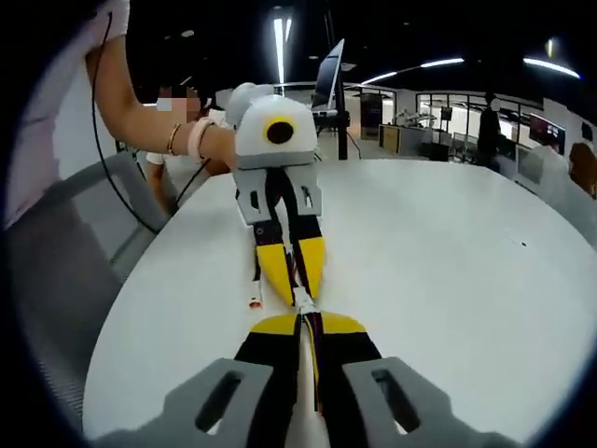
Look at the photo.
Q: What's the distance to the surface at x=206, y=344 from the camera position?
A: 0.122 meters
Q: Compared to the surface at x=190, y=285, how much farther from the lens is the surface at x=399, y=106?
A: 4.559 meters
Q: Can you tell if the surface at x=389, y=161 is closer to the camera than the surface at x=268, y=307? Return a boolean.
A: false
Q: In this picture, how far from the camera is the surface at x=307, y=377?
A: 0.101 meters
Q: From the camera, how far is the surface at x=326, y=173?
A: 0.480 meters
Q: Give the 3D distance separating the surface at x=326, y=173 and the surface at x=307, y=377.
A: 0.450 meters
